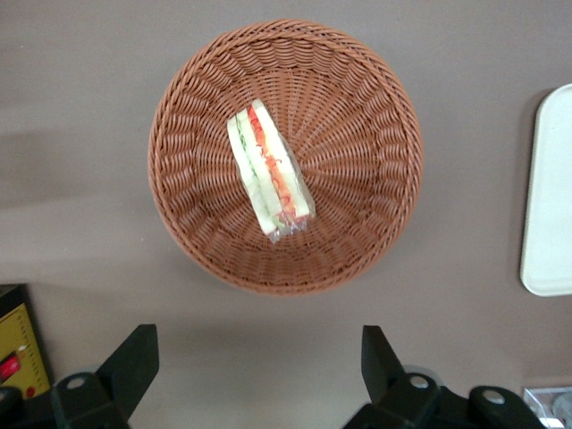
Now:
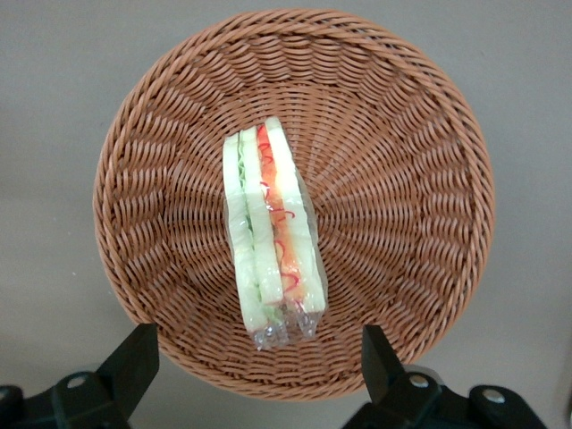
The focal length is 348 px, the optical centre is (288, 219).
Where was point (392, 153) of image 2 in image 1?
[346, 106]
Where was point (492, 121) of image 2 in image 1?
[417, 67]
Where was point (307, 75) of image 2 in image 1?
[275, 64]
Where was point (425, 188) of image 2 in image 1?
[375, 127]
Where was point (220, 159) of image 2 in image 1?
[226, 136]
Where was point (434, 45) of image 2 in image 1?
[362, 20]
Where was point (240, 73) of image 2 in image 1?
[228, 73]
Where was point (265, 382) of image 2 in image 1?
[289, 284]
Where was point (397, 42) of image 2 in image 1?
[328, 31]
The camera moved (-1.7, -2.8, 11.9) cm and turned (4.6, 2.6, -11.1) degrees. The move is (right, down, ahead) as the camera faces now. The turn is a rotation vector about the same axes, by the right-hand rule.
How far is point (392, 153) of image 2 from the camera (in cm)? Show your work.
Same point in image 1: (346, 106)
Lens distortion: small
Without the rotation = (346, 106) rotated by (-4.6, -2.6, 11.1) degrees = (346, 148)
Parallax in x = 346 - 392 = -46 px
Pixels from centre = 346 - 288 = 58 px
Depth = (focal length · move right - pixels from centre · move ahead) / parallax = (348 · (-1.7) - 58 · 11.9) / (-46) = (-591.6 - 690.2) / (-46) = -1281.8 / (-46) = 27.9 cm
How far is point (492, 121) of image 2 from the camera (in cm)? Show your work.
Same point in image 1: (417, 67)
Lens distortion: small
Without the rotation = (417, 67) rotated by (-4.6, -2.6, 11.1) degrees = (419, 126)
Parallax in x = 419 - 492 = -73 px
Pixels from centre = 419 - 288 = 131 px
Depth = (focal length · move right - pixels from centre · move ahead) / parallax = (348 · (-1.7) - 131 · 11.9) / (-73) = (-591.6 - 1558.9) / (-73) = -2150.5 / (-73) = 29.5 cm
